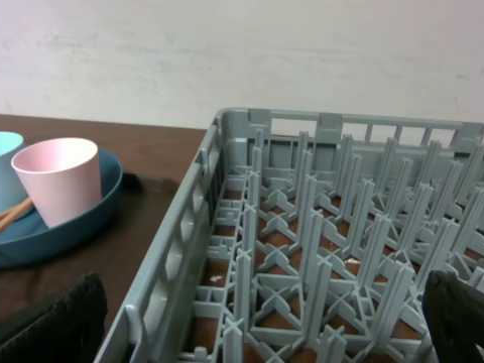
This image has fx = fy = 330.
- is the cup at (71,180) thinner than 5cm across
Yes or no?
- No
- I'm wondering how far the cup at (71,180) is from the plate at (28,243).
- 6.5cm
